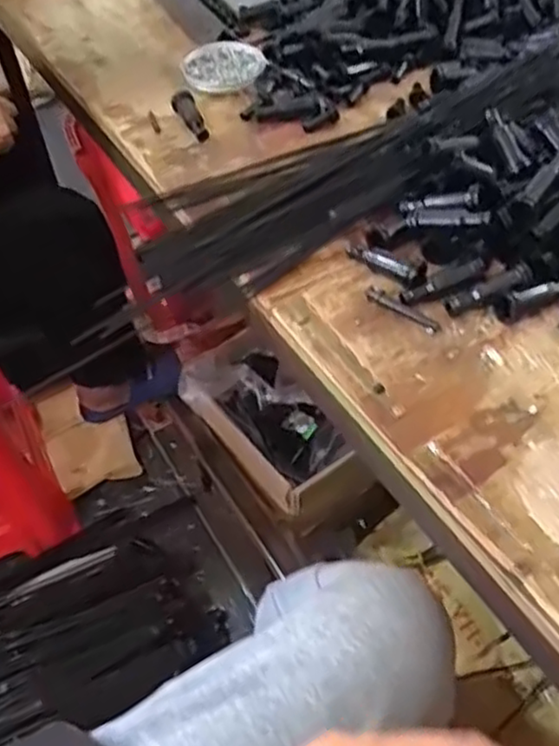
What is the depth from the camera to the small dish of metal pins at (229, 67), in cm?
77.7
